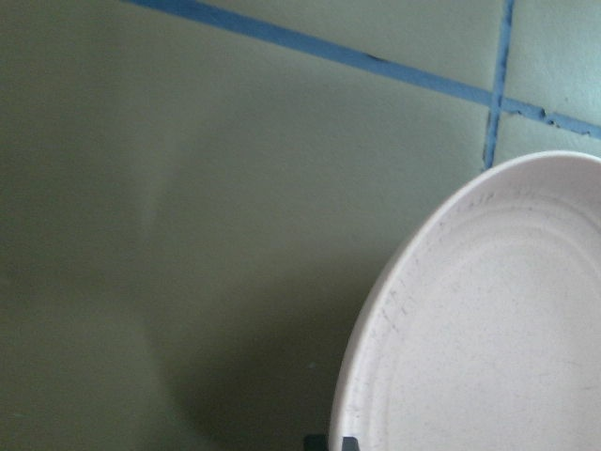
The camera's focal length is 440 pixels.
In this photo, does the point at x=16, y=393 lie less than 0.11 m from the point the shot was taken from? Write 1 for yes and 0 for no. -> 0
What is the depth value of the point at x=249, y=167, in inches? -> 8.9 in
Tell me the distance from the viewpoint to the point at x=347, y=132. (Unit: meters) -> 0.251 m
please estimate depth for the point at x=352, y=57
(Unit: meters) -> 0.248 m
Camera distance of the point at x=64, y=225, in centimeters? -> 19.2 cm
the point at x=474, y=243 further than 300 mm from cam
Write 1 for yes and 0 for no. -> 0
